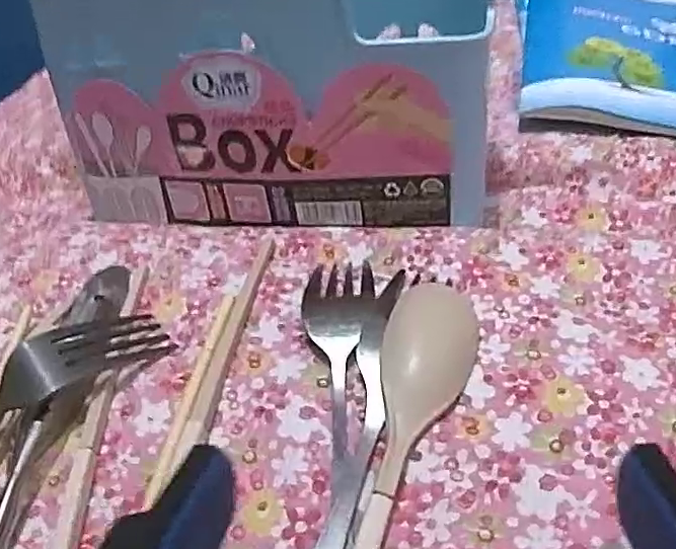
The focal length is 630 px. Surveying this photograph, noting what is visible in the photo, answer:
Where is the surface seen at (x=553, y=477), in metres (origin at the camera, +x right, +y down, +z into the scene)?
(0.055, 0.053, 0.147)

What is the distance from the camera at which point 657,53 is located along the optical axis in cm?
34.0

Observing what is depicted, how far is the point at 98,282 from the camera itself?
23.8 cm

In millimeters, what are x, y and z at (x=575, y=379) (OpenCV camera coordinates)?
(68, 31, 170)

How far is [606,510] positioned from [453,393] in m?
0.055

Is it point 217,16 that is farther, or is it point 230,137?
point 230,137

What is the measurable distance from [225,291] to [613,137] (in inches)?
7.63

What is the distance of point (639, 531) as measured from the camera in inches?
3.53

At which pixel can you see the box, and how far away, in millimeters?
[269,114], 221 millimeters

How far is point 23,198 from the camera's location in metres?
0.346

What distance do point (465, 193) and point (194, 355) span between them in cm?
11.8

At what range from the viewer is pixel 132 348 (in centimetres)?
20.5

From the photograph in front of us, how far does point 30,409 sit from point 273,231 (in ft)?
0.384

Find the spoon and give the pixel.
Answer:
(410, 378)

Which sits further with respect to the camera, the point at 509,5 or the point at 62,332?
the point at 509,5

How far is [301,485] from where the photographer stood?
158 millimetres

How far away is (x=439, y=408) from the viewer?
168 mm

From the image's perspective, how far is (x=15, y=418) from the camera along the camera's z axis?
188 mm

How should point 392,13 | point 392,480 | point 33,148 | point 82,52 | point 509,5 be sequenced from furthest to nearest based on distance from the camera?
point 509,5 > point 33,148 > point 392,13 > point 82,52 > point 392,480
